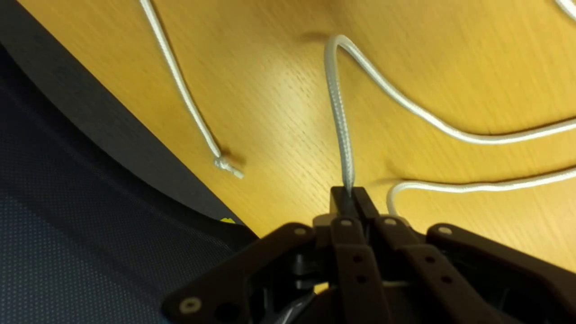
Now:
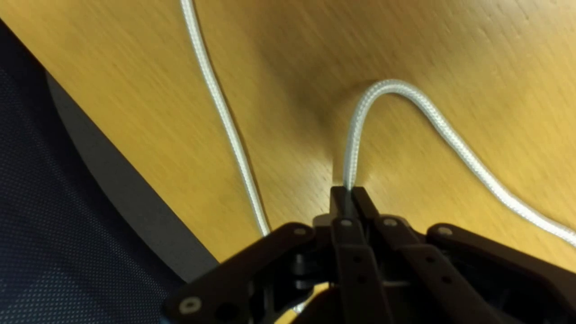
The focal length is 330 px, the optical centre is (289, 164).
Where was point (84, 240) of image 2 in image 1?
[21, 129]
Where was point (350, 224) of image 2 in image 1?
on the gripper
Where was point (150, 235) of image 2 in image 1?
[90, 127]
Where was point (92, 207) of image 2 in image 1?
[25, 99]
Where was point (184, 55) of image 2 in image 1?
out of view
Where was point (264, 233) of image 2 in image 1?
[186, 99]
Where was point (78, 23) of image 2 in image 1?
out of view
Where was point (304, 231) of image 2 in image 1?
on the gripper
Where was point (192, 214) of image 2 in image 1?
[119, 85]
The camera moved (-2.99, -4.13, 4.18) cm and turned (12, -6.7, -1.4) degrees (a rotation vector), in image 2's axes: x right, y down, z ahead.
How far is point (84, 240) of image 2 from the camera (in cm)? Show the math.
Same point in image 1: (21, 129)
Lens distortion: small
Without the rotation = (21, 129) rotated by (-12, 6.7, 1.4) degrees = (80, 193)
Shift in y = 193 - 240 = -47 px
Pixels from centre = 193 - 164 = 29 px
Depth = (focal length × move down - pixels from centre × move ahead) / shift = (330 × (-4.13) - 29 × 4.18) / (-47) = (-1362.9 - 121.22) / (-47) = -1484.12 / (-47) = 31.6 cm
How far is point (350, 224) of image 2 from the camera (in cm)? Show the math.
Same point in image 1: it moves with the camera, so can't triangulate
Depth ≈ 12.6 cm
